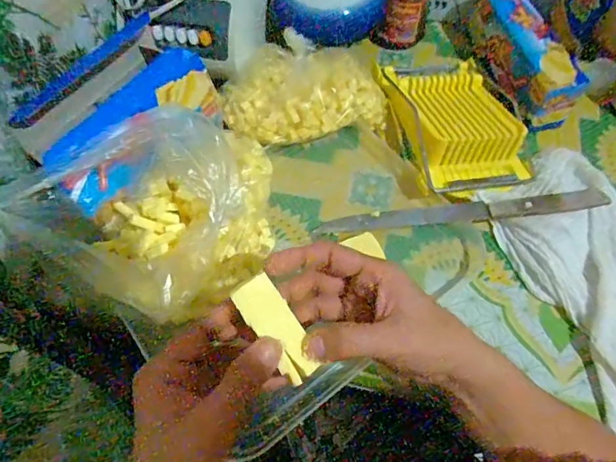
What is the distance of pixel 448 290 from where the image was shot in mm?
417

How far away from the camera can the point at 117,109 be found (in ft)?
1.248

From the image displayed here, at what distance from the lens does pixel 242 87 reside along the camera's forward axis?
47.6 centimetres

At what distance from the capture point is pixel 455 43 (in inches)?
23.24

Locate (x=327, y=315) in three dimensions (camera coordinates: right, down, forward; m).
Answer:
(0.014, 0.060, 0.313)

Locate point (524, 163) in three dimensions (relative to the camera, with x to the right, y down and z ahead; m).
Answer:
(0.229, -0.071, 0.465)

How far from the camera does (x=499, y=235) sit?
0.435 meters

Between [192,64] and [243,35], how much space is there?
0.303 feet

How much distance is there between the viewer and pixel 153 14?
0.462 meters

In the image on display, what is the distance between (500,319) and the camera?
40.0 centimetres

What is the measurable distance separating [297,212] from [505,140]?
0.739ft

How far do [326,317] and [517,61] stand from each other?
37.8cm

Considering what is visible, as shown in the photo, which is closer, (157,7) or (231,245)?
(231,245)

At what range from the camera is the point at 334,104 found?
453 millimetres

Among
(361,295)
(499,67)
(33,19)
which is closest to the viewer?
(361,295)

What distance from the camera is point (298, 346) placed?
271 millimetres

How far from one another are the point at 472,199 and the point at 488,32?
0.791 ft

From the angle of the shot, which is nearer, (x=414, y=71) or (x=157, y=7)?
(x=157, y=7)

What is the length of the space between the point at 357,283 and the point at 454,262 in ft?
0.581

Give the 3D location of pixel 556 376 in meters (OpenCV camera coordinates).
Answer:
(0.211, 0.123, 0.373)

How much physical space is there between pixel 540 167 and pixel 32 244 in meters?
0.492

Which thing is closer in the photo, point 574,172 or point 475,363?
point 475,363

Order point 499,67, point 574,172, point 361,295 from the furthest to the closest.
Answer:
point 499,67 > point 574,172 > point 361,295
